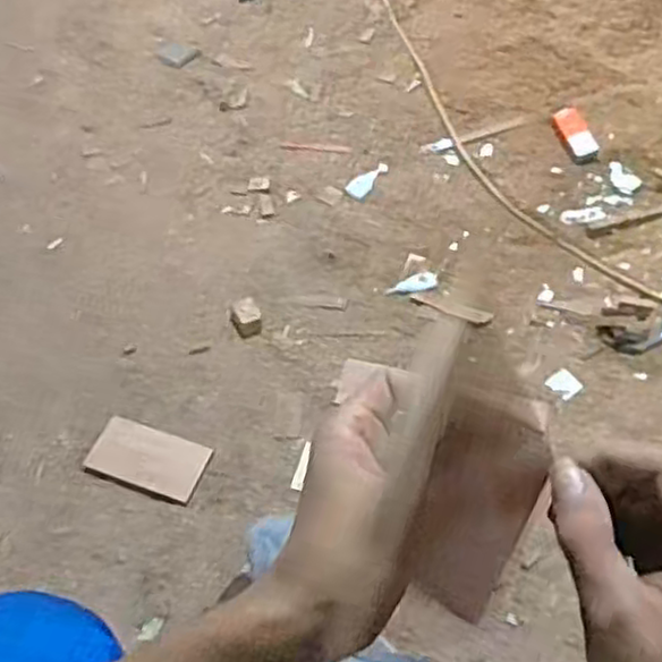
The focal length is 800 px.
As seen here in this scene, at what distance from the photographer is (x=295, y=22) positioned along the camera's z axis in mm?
1951

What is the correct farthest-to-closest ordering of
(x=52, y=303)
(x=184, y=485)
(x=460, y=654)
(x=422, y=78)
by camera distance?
(x=422, y=78)
(x=52, y=303)
(x=184, y=485)
(x=460, y=654)

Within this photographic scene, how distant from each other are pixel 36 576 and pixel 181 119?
1.018 meters

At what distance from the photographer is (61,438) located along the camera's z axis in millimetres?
1141

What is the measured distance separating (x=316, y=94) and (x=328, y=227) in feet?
1.390

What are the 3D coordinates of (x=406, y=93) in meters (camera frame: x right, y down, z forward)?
(0.158, -0.495, 1.669)

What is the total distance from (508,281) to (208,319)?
0.502 meters

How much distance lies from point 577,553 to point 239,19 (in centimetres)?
190.6

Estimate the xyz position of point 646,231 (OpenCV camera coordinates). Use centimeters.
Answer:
(53.5, -16.8, 135.1)

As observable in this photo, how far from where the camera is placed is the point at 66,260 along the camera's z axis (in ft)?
4.665

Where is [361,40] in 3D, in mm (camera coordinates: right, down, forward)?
(70, -672, 1850)

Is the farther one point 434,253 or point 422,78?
point 422,78

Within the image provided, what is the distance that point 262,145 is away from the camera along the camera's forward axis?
163.4 cm

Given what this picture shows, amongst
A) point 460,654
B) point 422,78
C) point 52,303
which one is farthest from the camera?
point 422,78

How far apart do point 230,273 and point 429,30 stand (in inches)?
31.73

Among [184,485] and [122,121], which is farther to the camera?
[122,121]

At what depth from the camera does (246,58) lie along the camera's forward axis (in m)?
1.863

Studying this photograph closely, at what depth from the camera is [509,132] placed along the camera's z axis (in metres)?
1.552

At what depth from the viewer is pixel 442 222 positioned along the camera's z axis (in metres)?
1.436

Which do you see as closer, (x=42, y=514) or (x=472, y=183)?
(x=42, y=514)

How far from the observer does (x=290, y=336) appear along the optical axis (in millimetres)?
1262

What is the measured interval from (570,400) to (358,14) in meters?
1.171

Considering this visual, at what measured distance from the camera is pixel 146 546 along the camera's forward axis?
103.3cm
